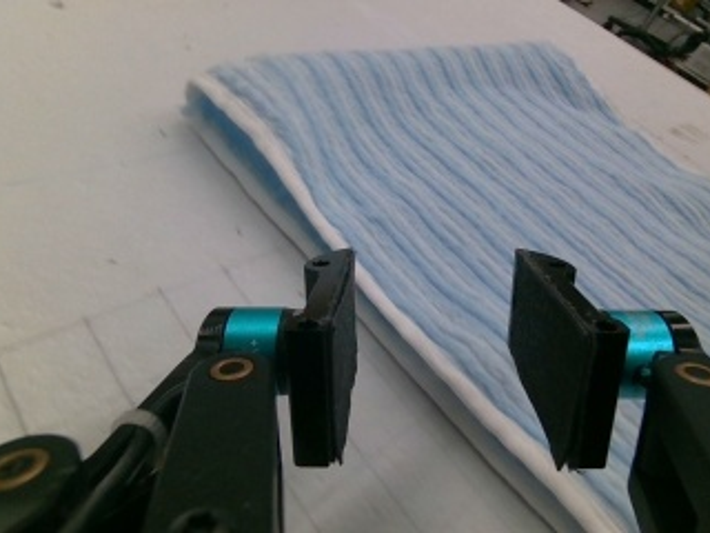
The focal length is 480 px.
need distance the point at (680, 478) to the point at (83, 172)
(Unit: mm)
176 millimeters
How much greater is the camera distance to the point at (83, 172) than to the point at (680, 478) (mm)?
100 millimeters
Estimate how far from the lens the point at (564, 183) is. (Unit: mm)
242 millimeters
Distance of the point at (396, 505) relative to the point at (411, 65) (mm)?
214 millimeters
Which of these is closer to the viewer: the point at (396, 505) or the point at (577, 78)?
the point at (396, 505)
